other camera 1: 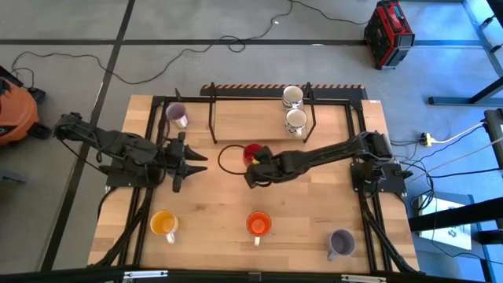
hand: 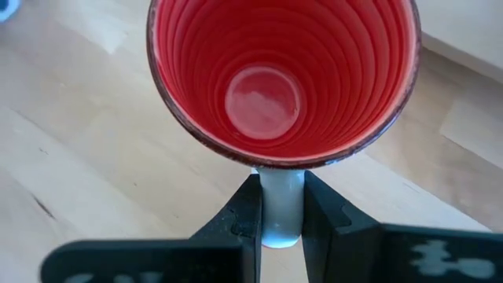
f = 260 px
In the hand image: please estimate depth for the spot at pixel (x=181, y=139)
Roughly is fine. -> That's 22 cm.
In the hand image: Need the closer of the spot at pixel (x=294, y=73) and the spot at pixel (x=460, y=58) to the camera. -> The spot at pixel (x=294, y=73) is closest.
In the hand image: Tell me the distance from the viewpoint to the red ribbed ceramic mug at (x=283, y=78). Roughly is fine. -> Estimated at 14 cm.
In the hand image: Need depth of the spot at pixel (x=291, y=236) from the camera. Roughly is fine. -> I'd estimate 9 cm.
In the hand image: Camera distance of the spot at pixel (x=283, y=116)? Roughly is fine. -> It's about 15 cm away.
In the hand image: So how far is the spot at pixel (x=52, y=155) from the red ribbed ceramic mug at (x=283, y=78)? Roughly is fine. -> Approximately 22 cm.
